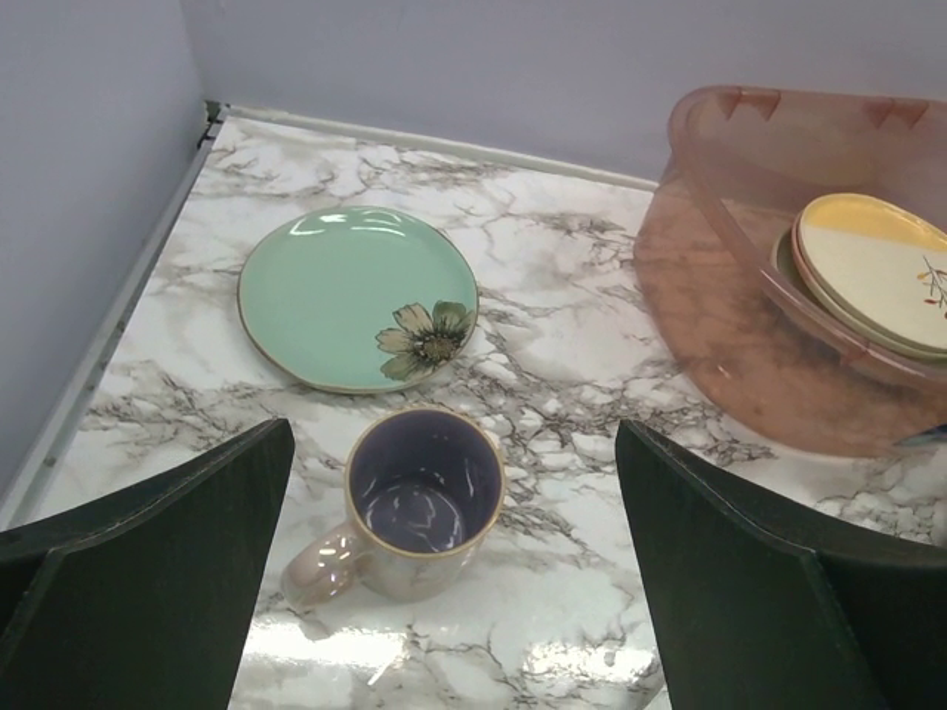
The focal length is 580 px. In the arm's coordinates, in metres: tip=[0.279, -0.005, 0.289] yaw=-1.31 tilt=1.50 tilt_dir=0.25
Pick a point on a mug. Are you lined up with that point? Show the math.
Mug: at (425, 479)
Spot straight below the gripper: (391, 637)
Offset right in the picture ≈ 0.013 m
Offset up in the picture ≈ 0.086 m
Picture right, in the arm's axes = (cos(yaw), sin(yaw)) = (cos(-1.31), sin(-1.31)) = (0.258, -0.966)
Picture up, in the arm's axes = (-sin(yaw), cos(yaw)) = (0.966, 0.258)
Move = offset right × picture right + offset up × picture up = 0.013 × (0.258, -0.966) + 0.086 × (0.966, 0.258) = (0.086, 0.010) m
Goal = tip + move = (0.279, -0.005) + (0.086, 0.010) = (0.365, 0.005) m
Length of the move = √(0.086² + 0.010²) = 0.087 m
Lined up (within 0.02 m)? 0.087 ≥ 0.02, so no
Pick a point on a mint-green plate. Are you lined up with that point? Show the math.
Mint-green plate: at (357, 296)
Spot straight below the gripper: (391, 637)
Offset right in the picture ≈ -0.052 m
Offset up in the picture ≈ 0.266 m
Picture right, in the arm's axes = (cos(yaw), sin(yaw)) = (cos(-1.31), sin(-1.31)) = (0.258, -0.966)
Picture up, in the arm's axes = (-sin(yaw), cos(yaw)) = (0.966, 0.258)
Move = offset right × picture right + offset up × picture up = -0.052 × (0.258, -0.966) + 0.266 × (0.966, 0.258) = (0.244, 0.119) m
Goal = tip + move = (0.279, -0.005) + (0.244, 0.119) = (0.523, 0.114) m
Length of the move = √(0.244² + 0.119²) = 0.271 m
Lined up (within 0.02 m)? 0.271 ≥ 0.02, so no
